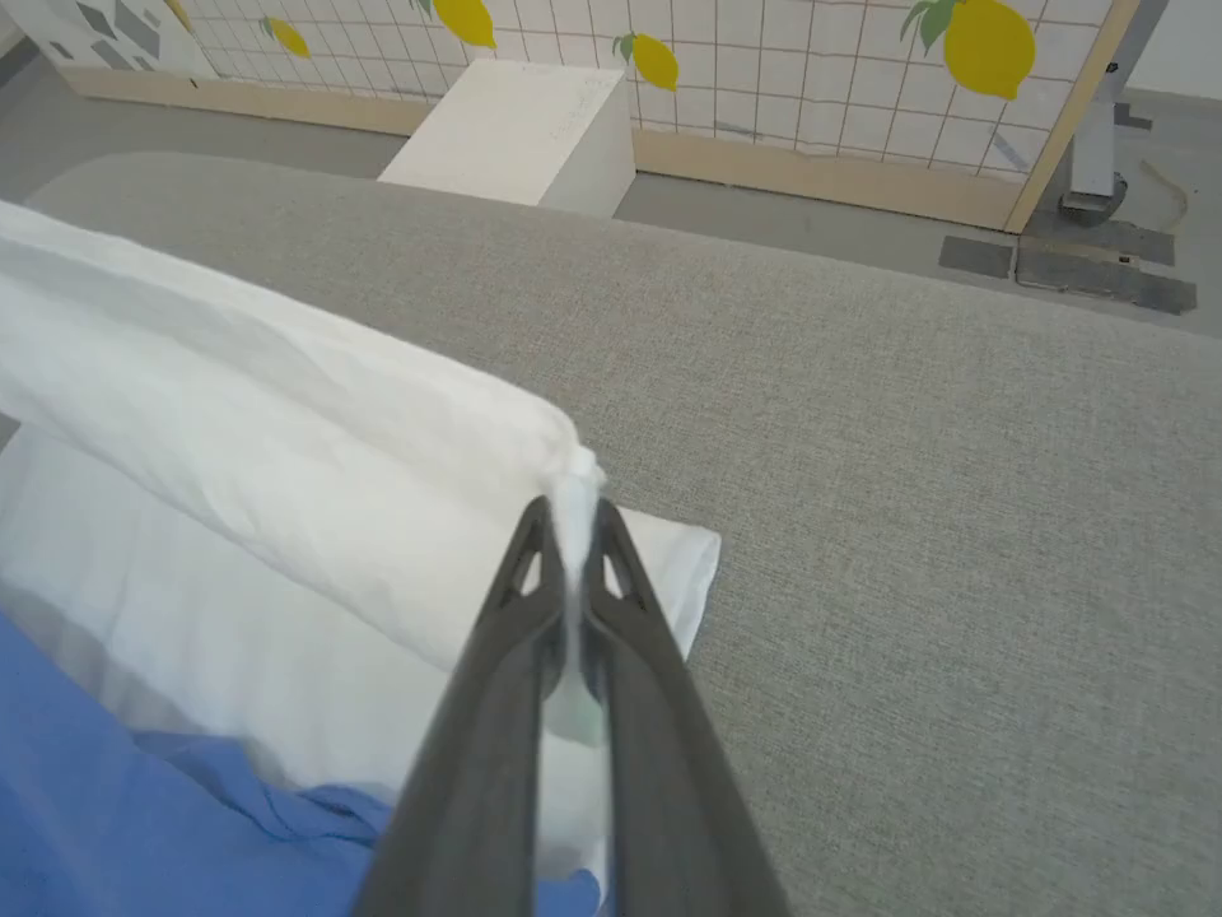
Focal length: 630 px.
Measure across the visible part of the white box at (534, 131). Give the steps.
True span ≈ 26.8 cm
Edges: (429, 115), (631, 146)
Span in the image = √((631 − 429)² + (146 − 115)²) = 204 px
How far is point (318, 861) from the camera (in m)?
0.18
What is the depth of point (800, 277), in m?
0.30
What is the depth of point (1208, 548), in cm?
19.4
